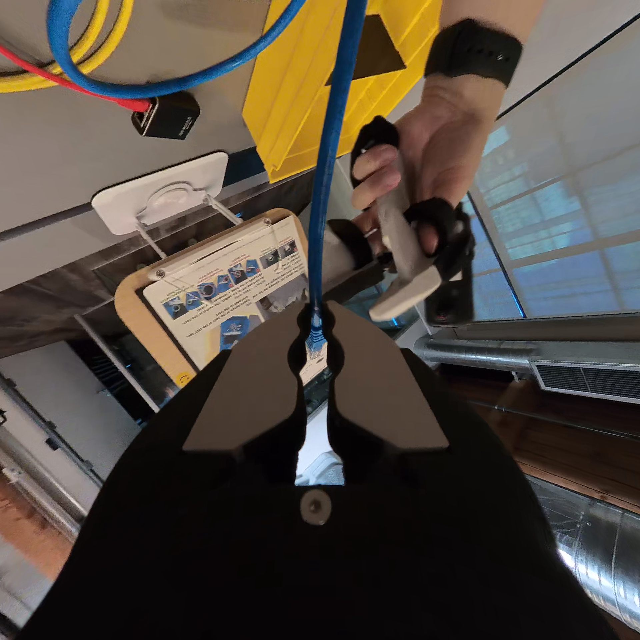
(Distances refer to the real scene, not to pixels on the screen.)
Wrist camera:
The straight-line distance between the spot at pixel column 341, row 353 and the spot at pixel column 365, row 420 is 1.1 in.
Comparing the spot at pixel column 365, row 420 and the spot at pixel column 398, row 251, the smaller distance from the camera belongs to the spot at pixel column 365, row 420.
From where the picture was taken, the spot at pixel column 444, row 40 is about 7.6 in away.
